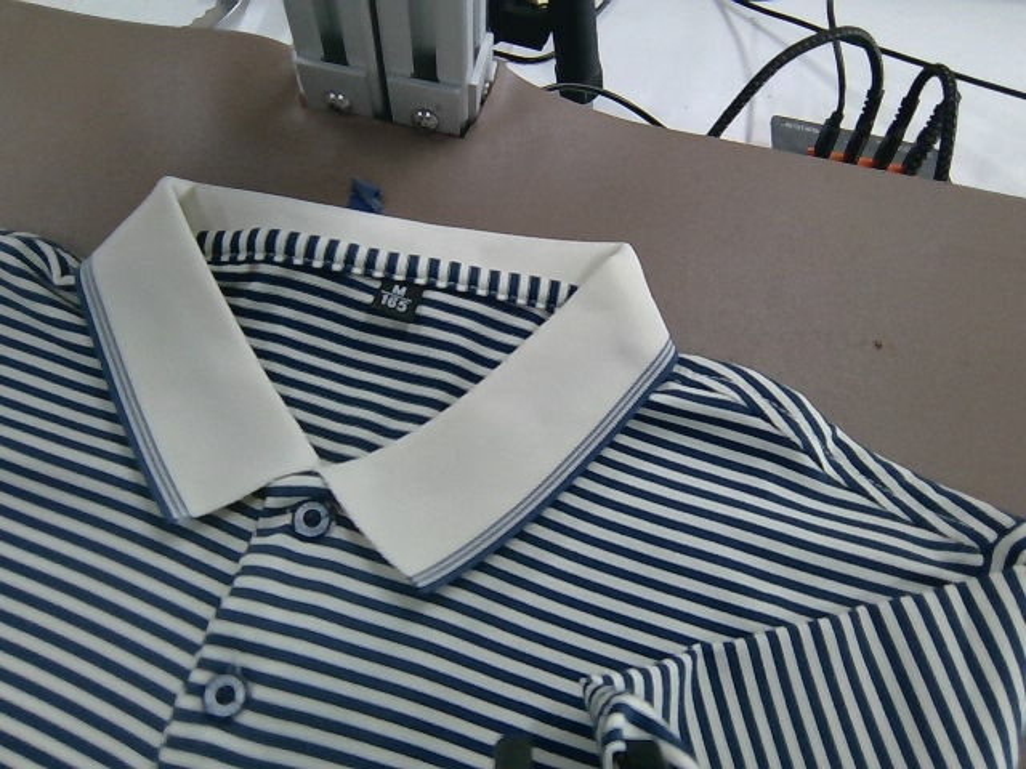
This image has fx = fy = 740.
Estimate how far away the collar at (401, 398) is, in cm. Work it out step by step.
Physical span ~ 16.0 cm
Endpoints: (102, 355), (614, 430)
Span in the image = sqrt((614 - 102)**2 + (430 - 355)**2) = 517 px
Depth = focal length * physical span / span in the image = 740 * 16.0 / 517 = 22.9 cm
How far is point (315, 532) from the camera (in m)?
0.214
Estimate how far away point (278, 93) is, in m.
0.286
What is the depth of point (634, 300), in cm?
24.3
